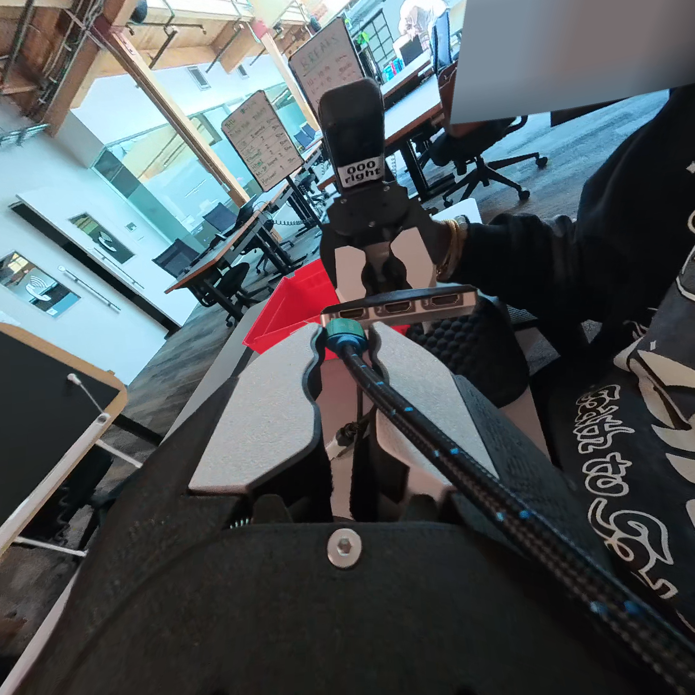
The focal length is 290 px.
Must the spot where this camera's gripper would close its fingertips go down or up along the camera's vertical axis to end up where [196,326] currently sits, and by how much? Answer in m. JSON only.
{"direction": "up", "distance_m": 0.309}

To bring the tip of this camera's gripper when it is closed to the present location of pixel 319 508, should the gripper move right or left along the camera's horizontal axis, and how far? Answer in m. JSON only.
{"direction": "left", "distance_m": 0.030}

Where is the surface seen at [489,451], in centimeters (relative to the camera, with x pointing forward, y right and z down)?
(7.0, 3.4, 2.5)

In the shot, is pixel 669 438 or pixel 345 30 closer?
pixel 669 438

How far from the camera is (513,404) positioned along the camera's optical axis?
11.45 inches

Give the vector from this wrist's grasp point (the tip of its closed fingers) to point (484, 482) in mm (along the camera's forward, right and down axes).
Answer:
(-84, 29, 37)

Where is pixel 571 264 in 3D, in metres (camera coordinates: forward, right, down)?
(0.320, 0.246, -0.092)

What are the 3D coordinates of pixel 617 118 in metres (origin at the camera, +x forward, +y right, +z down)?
(1.865, 1.726, -1.462)

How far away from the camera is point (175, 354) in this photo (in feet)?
13.107

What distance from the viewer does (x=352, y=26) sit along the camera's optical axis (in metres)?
4.467

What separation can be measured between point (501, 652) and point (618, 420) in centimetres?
26.9

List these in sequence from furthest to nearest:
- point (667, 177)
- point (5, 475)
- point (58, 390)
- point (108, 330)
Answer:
point (108, 330) → point (58, 390) → point (5, 475) → point (667, 177)

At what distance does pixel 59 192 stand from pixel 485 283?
6067 mm

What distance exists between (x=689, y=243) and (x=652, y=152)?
0.077m

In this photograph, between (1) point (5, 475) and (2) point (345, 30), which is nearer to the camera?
(1) point (5, 475)

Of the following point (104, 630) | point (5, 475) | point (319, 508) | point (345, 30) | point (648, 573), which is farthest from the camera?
point (345, 30)

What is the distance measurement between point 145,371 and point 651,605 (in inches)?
202.64

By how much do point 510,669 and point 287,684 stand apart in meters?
0.029

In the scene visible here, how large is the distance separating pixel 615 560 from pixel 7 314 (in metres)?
5.329

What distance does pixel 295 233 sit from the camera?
4750mm

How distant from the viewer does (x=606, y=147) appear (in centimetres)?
172.9

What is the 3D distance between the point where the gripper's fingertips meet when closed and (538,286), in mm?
306

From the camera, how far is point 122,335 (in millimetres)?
4351

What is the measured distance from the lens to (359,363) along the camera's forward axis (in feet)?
0.344

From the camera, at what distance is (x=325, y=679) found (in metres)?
0.037

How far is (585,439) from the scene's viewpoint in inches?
9.16

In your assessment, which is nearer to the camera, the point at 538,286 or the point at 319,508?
the point at 319,508
